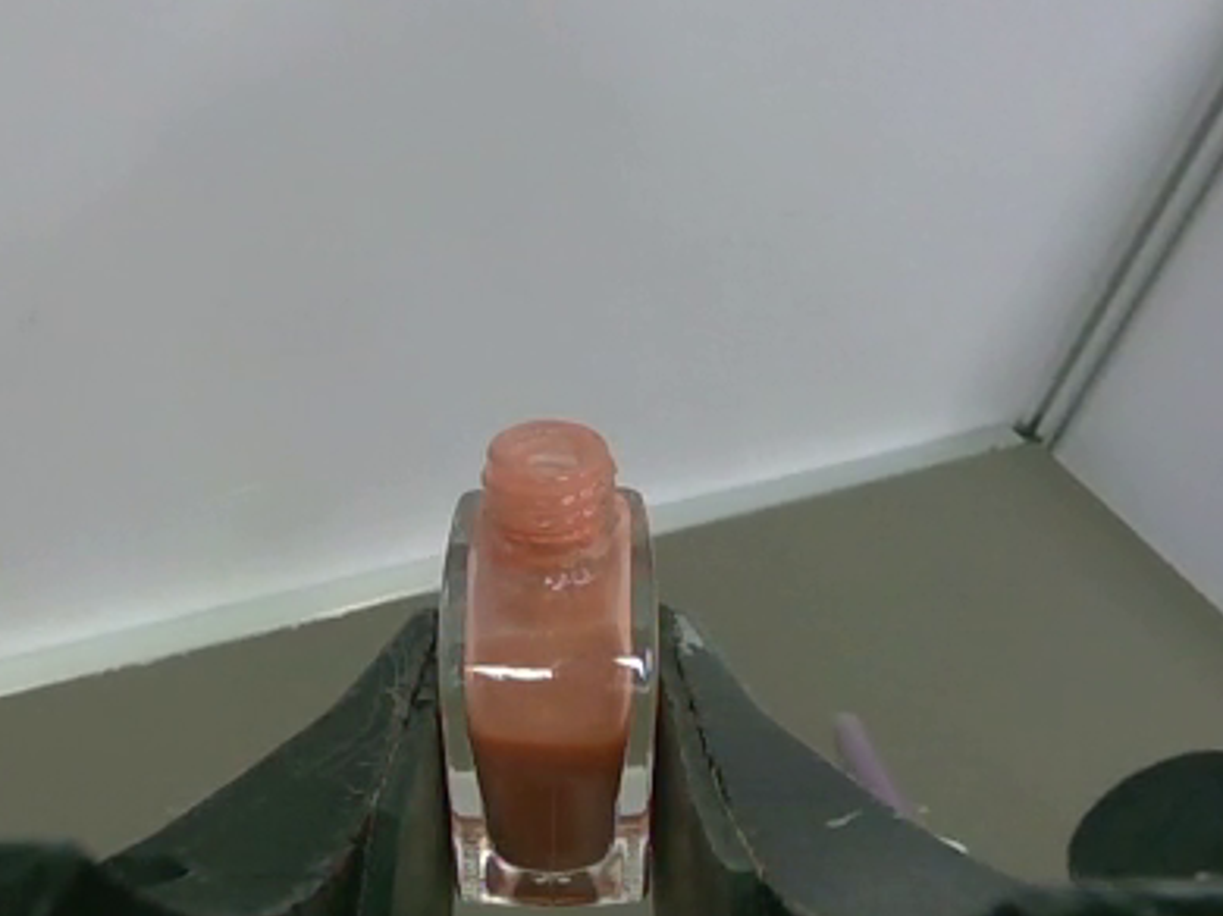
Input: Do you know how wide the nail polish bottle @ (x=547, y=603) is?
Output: 20 mm.
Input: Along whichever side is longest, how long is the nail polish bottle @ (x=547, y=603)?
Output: 49 mm.
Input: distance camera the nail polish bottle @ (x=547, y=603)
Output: 114 mm.
